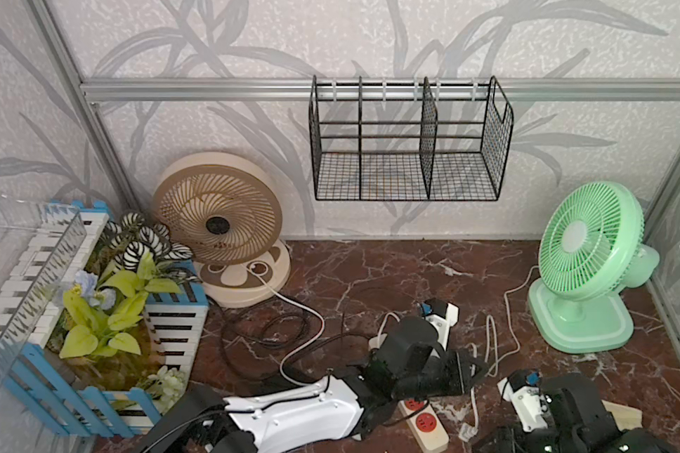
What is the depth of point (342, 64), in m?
0.95
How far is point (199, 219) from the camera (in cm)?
94.5
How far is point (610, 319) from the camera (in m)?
1.07
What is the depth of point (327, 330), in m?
1.07
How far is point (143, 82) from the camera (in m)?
0.96
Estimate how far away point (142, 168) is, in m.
1.11
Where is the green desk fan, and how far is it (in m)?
(595, 247), 0.857 m
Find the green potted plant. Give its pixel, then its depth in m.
(114, 343), 0.751 m
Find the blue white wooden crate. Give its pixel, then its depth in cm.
(87, 331), 75.6 cm
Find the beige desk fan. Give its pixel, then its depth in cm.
(223, 211), 93.8 cm
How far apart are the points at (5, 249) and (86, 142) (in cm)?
31.3
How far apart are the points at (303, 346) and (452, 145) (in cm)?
52.1
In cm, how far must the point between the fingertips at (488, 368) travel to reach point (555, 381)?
14.1
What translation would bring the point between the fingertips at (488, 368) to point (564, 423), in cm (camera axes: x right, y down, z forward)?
6.4, 4.6, -15.5
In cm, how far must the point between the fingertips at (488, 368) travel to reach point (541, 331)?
28.6
